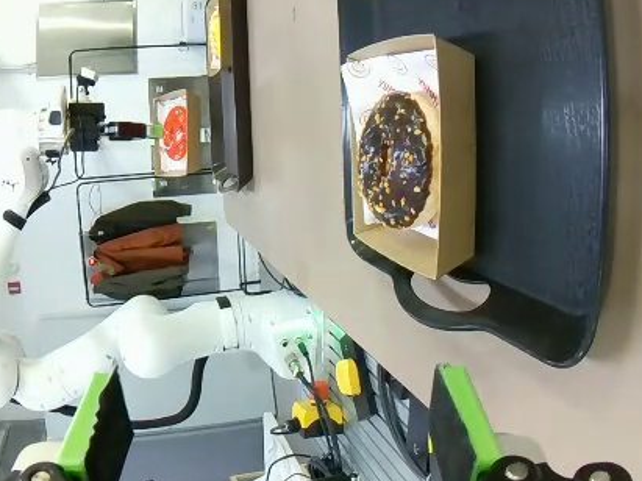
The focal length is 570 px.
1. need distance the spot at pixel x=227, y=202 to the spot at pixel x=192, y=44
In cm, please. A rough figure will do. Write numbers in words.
Three hundred fifty-five centimetres.
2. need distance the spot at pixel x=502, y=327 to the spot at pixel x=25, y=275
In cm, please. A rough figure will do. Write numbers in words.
Four hundred sixty-two centimetres.
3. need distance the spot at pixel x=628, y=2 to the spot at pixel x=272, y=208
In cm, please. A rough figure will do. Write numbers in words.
Sixty-seven centimetres.
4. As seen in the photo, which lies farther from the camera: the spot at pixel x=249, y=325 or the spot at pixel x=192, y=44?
The spot at pixel x=192, y=44.
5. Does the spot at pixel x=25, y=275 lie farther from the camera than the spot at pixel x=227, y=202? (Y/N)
Y.
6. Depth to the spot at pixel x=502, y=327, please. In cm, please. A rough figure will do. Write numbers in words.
Thirty centimetres.
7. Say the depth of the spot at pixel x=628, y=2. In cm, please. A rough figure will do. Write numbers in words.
Twenty-one centimetres.
